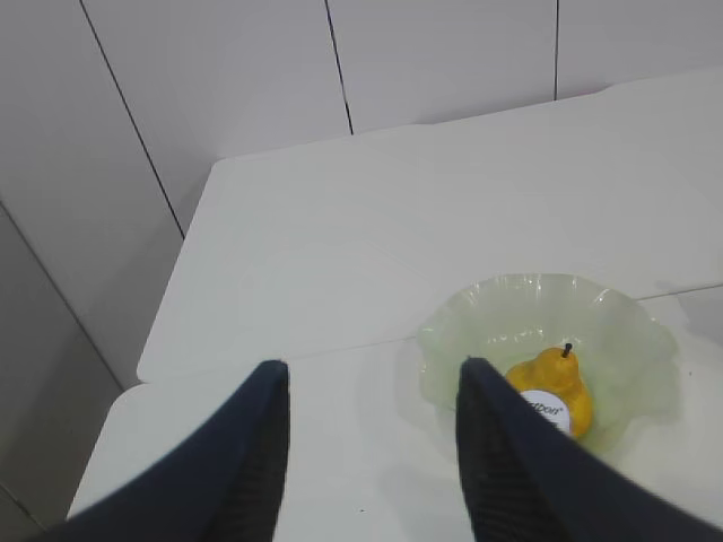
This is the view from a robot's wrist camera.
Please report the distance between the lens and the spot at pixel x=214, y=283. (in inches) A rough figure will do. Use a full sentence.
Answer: Looking through the camera, the spot at pixel x=214, y=283 is about 30 in away.
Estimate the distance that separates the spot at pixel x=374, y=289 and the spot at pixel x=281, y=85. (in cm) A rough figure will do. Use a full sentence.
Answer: The real-world distance between the spot at pixel x=374, y=289 and the spot at pixel x=281, y=85 is approximately 54 cm.
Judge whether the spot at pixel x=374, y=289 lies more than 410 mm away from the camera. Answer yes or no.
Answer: yes
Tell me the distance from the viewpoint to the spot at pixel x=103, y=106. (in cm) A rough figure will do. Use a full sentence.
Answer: From where the picture was taken, the spot at pixel x=103, y=106 is about 105 cm away.
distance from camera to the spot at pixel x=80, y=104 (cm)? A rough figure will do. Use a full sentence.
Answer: Relative to the camera, the spot at pixel x=80, y=104 sits at a depth of 105 cm.
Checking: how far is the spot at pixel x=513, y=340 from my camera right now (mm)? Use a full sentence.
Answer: Looking through the camera, the spot at pixel x=513, y=340 is about 568 mm away.
